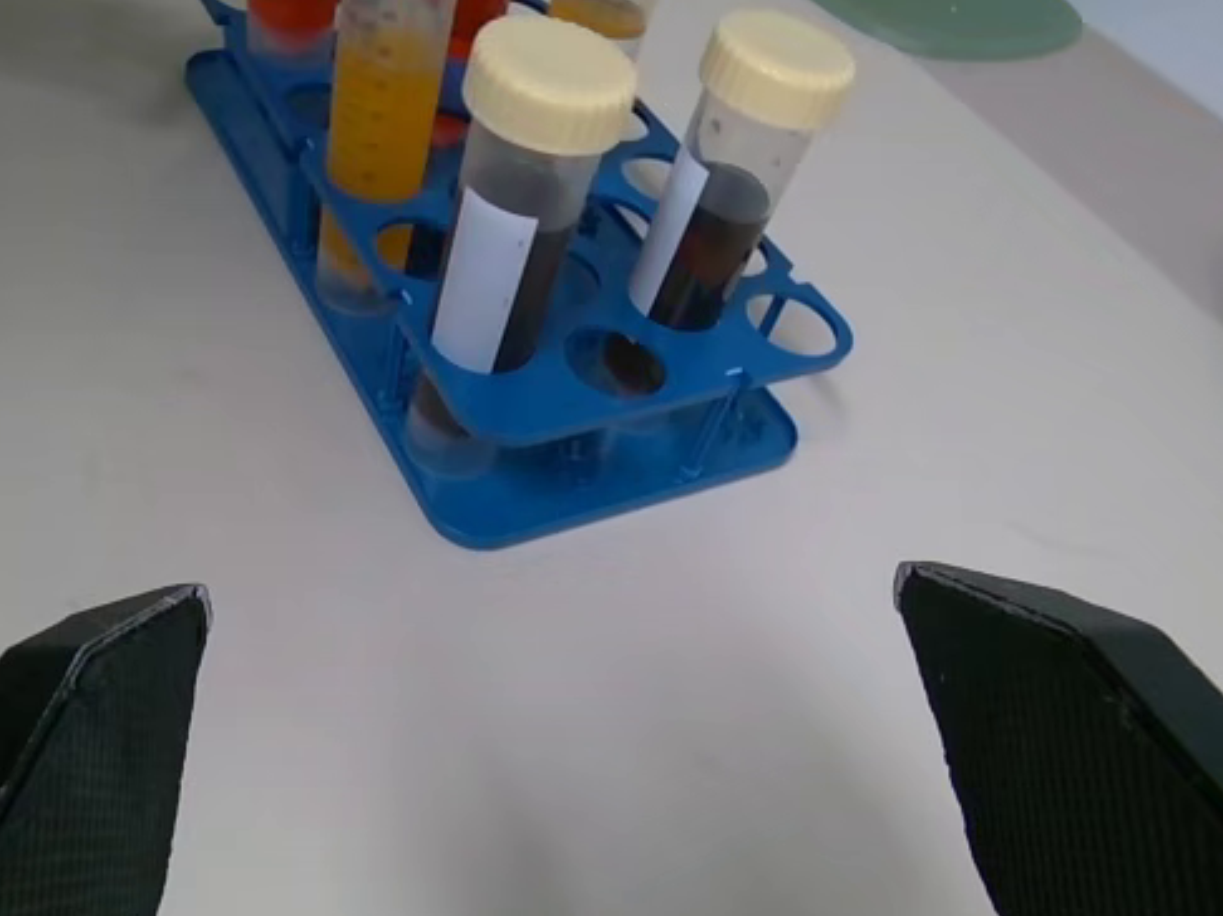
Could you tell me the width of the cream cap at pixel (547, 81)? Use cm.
3.3 centimeters.
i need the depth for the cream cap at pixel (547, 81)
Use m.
0.190 meters.
